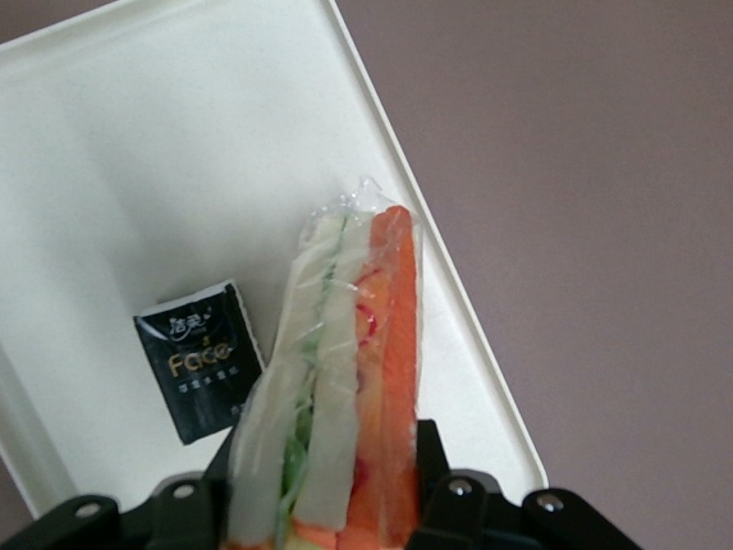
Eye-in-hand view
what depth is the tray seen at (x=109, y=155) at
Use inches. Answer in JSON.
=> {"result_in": 10.9}
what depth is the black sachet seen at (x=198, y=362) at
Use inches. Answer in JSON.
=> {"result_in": 10.1}
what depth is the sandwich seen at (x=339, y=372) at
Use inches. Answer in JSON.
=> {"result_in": 5.6}
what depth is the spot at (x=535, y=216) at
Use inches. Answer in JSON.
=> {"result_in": 12.2}
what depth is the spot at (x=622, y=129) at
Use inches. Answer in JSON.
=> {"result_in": 12.4}
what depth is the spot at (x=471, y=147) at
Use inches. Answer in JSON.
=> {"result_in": 11.9}
